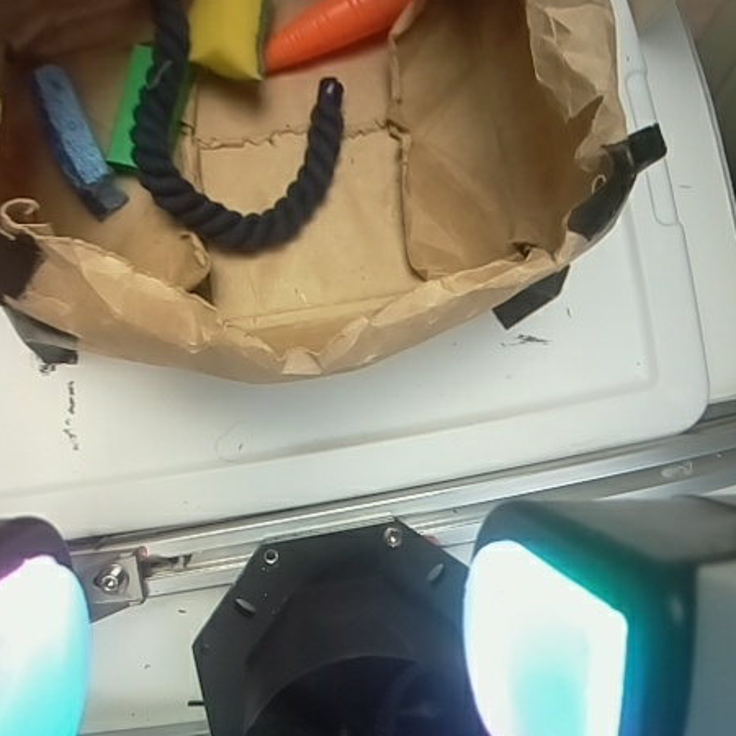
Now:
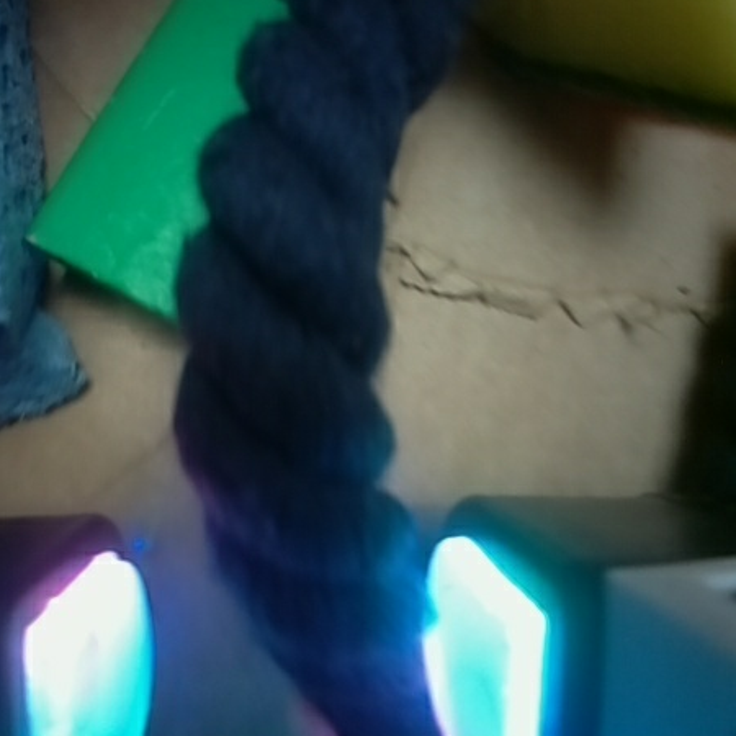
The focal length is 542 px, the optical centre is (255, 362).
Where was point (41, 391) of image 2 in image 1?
[117, 199]
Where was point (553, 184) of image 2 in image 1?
[239, 107]
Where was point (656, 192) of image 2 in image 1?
[272, 98]
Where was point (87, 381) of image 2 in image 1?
[127, 196]
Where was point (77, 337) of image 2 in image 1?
[121, 187]
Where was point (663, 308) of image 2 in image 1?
[281, 132]
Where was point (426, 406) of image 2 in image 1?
[217, 179]
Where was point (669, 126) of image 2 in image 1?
[274, 76]
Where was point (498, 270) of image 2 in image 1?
[228, 137]
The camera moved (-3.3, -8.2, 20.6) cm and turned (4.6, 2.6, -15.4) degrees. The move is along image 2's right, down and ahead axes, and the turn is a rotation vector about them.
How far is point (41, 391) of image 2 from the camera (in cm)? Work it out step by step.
Match in image 1: (117, 199)
Lens distortion: small
Corrected for the turn = (117, 199) rotated by (-4.6, -2.6, 15.4) degrees = (136, 210)
Parallax in y = 210 − 391 = -181 px
Pixels from centre = 210 − 362 = -152 px
Depth = (focal length × move down − pixels from centre × move ahead) / parallax = (542 × (-8.2) − (-152) × 20.6) / (-181) = (-4444.4 − (-3131.2)) / (-181) = -1313.2 / (-181) = 7.3 cm
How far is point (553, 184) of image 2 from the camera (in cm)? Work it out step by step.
Match in image 1: (239, 107)
Lens distortion: too large to triangulate
Depth ≈ 7.9 cm
